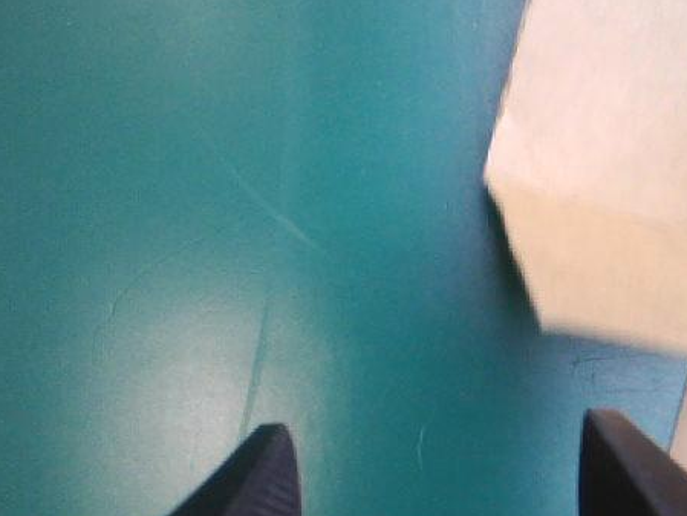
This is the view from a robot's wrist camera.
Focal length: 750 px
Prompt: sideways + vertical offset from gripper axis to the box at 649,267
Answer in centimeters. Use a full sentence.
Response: The in-plane displacement from the gripper axis to the box at 649,267 amounts to 8.3 cm to the right and 2.7 cm down.

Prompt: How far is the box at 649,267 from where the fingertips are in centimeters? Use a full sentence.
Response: Distance from the claw tips to the box at 649,267 is estimated at 18.9 cm.

